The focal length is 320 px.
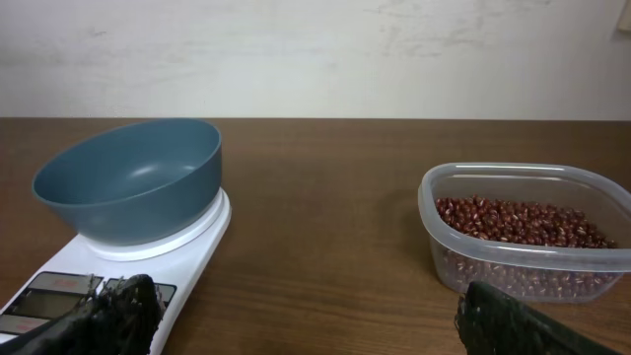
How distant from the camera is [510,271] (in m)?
0.230

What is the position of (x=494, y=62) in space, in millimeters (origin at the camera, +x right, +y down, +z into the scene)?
(295, -185, 515)

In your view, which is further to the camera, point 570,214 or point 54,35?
point 54,35

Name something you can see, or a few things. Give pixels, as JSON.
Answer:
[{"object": "clear tub", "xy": [493, 266]}]

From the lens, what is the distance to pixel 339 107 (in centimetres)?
60.2

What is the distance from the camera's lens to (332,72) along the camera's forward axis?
1.865 ft

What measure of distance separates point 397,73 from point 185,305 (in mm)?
474

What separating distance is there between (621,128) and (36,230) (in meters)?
0.847

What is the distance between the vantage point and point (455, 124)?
0.556 m

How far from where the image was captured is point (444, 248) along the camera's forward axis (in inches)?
9.67

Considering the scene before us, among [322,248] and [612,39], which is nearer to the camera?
[322,248]

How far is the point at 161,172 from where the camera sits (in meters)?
0.380

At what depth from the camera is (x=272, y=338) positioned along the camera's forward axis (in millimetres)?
250

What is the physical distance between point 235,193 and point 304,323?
21.3cm

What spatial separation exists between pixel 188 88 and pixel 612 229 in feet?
2.149

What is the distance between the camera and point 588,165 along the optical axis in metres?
0.425

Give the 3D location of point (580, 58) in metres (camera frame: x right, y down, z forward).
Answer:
(0.414, -0.183, 0.491)
